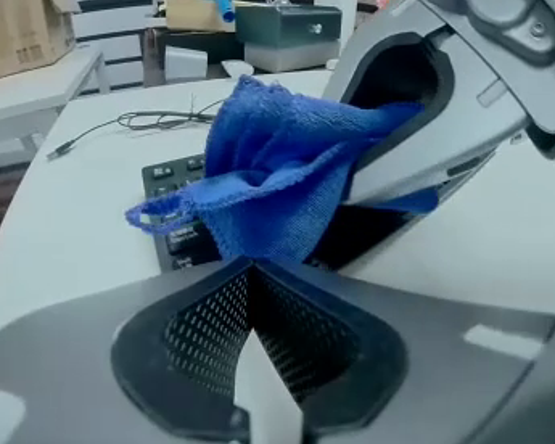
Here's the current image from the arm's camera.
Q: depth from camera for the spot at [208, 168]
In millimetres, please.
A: 112 millimeters
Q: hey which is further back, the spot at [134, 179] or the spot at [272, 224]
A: the spot at [134, 179]
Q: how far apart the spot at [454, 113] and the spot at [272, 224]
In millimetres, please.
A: 89 millimeters
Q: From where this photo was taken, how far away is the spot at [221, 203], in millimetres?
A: 96 millimeters
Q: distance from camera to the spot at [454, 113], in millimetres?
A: 80 millimeters
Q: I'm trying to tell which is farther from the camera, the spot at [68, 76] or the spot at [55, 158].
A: the spot at [68, 76]
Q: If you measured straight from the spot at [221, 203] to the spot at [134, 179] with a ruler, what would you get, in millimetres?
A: 150 millimeters
